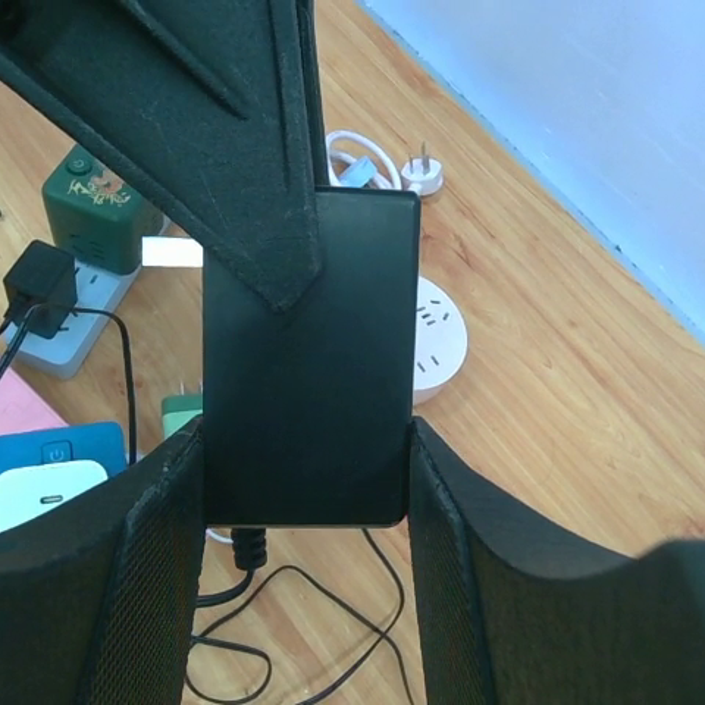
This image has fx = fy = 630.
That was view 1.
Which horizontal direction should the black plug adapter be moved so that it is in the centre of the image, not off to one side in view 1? right
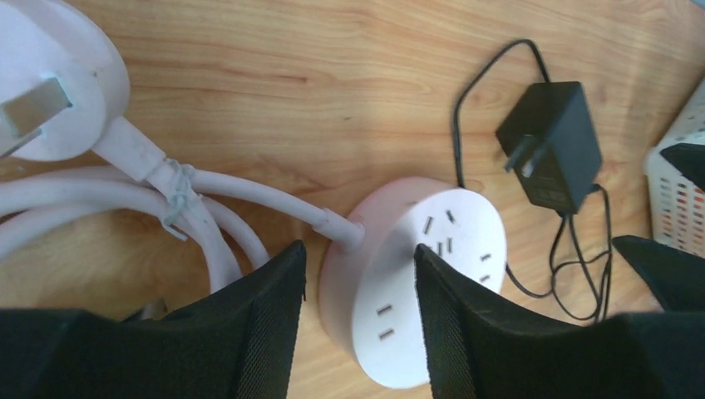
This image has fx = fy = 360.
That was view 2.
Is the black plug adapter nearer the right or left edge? right
